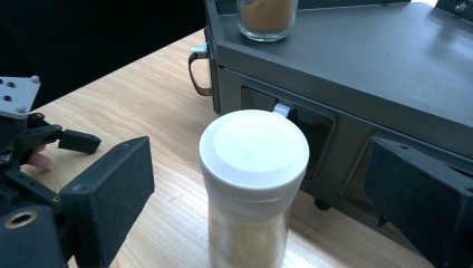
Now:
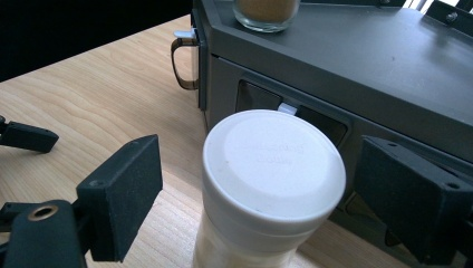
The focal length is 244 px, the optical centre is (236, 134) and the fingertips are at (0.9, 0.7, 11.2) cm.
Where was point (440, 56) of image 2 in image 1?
[441, 50]
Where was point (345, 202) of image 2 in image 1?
[342, 190]
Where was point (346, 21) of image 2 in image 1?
[347, 23]
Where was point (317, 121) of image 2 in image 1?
[308, 117]
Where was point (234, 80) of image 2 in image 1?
[238, 86]
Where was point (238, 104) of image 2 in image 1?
[242, 106]
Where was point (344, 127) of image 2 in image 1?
[330, 122]
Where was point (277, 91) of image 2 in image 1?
[273, 93]
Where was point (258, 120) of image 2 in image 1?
[243, 117]
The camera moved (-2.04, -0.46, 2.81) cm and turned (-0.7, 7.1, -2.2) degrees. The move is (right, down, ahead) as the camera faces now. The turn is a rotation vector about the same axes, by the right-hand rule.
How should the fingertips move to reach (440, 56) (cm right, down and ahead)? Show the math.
In image 1: (441, 50)
Lens distortion: small
With the camera's turn undone = (441, 50) rotated by (0.7, -7.1, 2.2) degrees = (397, 61)
Disparity in x = 397 - 440 = -43 px
Pixels from centre = 397 - 236 = 161 px
Depth = (focal length · move right - pixels from centre · move ahead) / disparity = (244 · (-2.04) - 161 · 2.81) / (-43) = (-497.76 - 452.41) / (-43) = -950.17 / (-43) = 22.1 cm
Right of the camera = (x - centre x) · depth / focal length = (440 - 236) · 22.1 / 244 = 18.5 cm
Down from the camera = (y - centre y) · depth / focal length = (56 - 134) · 22.1 / 244 = -7.1 cm
Offset = (right, down, depth) - fingertips = (18.5, -7.1, 22.1) - (0.9, 0.7, 11.2) = (17.6, -7.8, 10.9) cm
If I closed now, would that point be between the fingertips? no
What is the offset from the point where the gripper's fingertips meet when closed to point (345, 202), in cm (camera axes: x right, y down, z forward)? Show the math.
In image 1: (342, 190)
Lens distortion: small
With the camera's turn undone = (342, 190) rotated by (0.7, -7.1, 2.2) degrees = (305, 188)
Disparity in x = 305 - 345 = -40 px
Pixels from centre = 305 - 236 = 69 px
Depth = (focal length · move right - pixels from centre · move ahead) / disparity = (244 · (-2.04) - 69 · 2.81) / (-40) = (-497.76 - 193.89) / (-40) = -691.65 / (-40) = 17.3 cm
Right of the camera = (x - centre x) · depth / focal length = (345 - 236) · 17.3 / 244 = 7.7 cm
Down from the camera = (y - centre y) · depth / focal length = (202 - 134) · 17.3 / 244 = 4.8 cm
Offset = (right, down, depth) - fingertips = (7.7, 4.8, 17.3) - (0.9, 0.7, 11.2) = (6.8, 4.1, 6.1) cm
If I closed now, would that point be between the fingertips? no
